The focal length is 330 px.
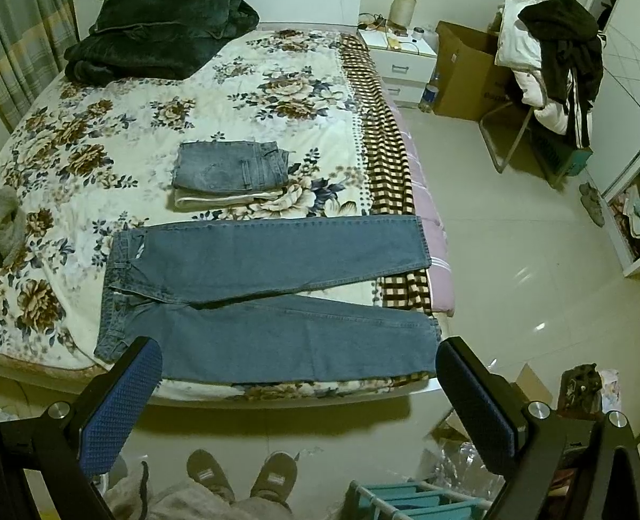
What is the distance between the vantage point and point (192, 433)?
37.27 inches

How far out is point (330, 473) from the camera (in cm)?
95.3

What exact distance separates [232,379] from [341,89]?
1095mm

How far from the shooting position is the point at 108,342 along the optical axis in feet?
2.10

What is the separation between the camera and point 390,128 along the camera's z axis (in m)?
1.05

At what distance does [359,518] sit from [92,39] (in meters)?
2.21

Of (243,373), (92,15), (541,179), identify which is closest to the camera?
(243,373)

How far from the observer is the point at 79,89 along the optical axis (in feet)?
3.47

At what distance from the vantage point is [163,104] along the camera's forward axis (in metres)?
1.04

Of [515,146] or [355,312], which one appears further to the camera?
[515,146]

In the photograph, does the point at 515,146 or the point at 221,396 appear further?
the point at 515,146

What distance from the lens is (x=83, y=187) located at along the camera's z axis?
819mm

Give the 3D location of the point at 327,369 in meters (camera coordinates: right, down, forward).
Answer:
(0.018, 0.240, 0.695)

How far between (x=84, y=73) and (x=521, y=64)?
2.16 m

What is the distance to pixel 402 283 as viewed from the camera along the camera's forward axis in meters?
0.79

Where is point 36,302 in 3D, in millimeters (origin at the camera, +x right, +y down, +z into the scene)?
(-764, 129, 640)

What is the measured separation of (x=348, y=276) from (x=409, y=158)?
0.48m

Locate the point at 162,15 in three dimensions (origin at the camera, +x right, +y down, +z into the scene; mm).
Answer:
(-717, -1138, 1085)

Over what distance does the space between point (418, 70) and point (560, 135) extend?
3.167ft

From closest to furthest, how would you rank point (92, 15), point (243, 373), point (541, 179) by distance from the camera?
1. point (243, 373)
2. point (92, 15)
3. point (541, 179)

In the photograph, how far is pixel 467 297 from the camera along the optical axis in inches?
53.73

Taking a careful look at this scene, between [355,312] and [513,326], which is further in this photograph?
[513,326]

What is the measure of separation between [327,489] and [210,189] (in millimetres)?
1018
